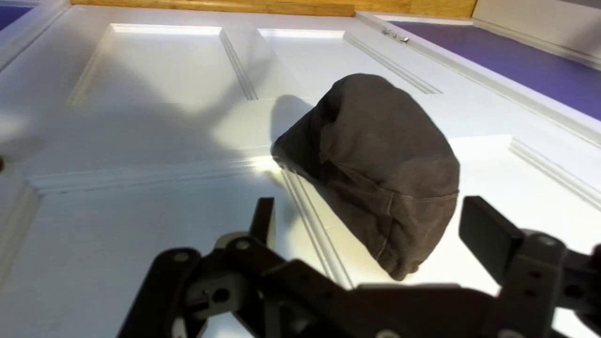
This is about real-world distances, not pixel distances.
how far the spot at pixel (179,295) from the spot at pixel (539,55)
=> 1.353 m
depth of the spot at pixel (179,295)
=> 0.091 m
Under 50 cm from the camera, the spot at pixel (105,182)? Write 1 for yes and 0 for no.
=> 1
